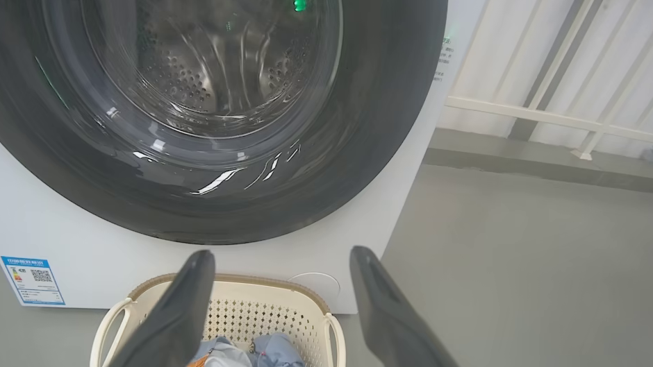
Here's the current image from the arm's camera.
Question: Which of these is closer to the viewer: point (x=492, y=36) or the steel drum @ (x=178, y=80)? Reply in plain English.
Answer: The steel drum @ (x=178, y=80) is closest.

Question: Which of these is closer to the viewer: point (x=376, y=8) or point (x=137, y=137)? Reply in plain English.
Answer: Point (x=376, y=8) is closest.

Question: Which of these is closer to the viewer: point (x=113, y=248) or point (x=356, y=107)? Reply in plain English.
Answer: Point (x=356, y=107) is closest.

Question: Which of these is closer to the viewer: point (x=255, y=245) or point (x=161, y=159)? Reply in plain English.
Answer: Point (x=161, y=159) is closest.

Question: dist point (x=113, y=248) to point (x=492, y=36)? Reply in plain English.
Answer: It comes to 135.5 centimeters.

